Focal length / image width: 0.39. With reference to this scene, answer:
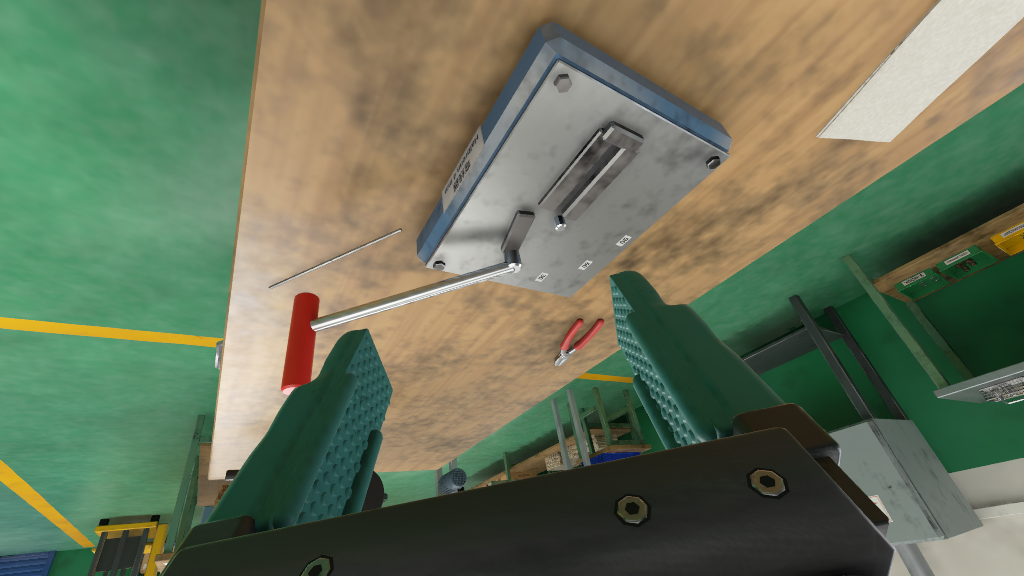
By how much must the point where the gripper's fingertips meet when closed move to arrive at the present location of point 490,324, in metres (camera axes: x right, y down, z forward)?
(-0.031, 0.045, 0.564)

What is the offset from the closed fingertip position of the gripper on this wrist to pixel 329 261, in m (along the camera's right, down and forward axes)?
(-0.216, -0.049, 0.364)

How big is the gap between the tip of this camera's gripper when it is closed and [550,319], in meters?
0.588

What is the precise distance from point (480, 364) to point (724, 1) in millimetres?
674

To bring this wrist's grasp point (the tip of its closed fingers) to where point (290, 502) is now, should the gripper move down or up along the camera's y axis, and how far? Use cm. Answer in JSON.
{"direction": "down", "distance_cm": 2.6}

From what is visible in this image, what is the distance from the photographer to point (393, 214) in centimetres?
47.4

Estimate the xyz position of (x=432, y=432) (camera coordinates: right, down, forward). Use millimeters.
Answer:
(-219, 397, 1167)

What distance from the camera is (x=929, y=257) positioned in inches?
84.05

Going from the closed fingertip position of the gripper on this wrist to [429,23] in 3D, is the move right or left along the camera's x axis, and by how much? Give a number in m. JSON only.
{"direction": "left", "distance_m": 0.056}

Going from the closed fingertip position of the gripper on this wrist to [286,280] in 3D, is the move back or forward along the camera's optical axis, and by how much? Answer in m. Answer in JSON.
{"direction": "forward", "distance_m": 0.381}

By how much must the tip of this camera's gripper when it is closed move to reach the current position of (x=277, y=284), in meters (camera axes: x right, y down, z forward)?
(-0.291, -0.021, 0.384)

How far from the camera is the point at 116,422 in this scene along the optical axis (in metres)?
2.690

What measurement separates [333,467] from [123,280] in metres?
2.135

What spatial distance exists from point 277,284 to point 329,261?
82 mm

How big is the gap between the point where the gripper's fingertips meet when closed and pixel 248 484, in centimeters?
8.4

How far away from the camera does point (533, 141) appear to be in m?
0.367

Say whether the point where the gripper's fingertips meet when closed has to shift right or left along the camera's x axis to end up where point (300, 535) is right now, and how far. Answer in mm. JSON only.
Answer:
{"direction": "left", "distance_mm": 26}

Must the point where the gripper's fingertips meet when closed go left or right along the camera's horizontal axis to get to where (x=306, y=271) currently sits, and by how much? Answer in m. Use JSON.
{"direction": "left", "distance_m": 0.249}

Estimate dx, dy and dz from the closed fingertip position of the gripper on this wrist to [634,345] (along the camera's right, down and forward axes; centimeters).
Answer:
(4.3, 0.1, -2.3)

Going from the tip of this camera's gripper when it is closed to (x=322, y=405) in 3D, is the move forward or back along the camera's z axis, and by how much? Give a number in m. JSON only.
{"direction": "back", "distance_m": 0.042}
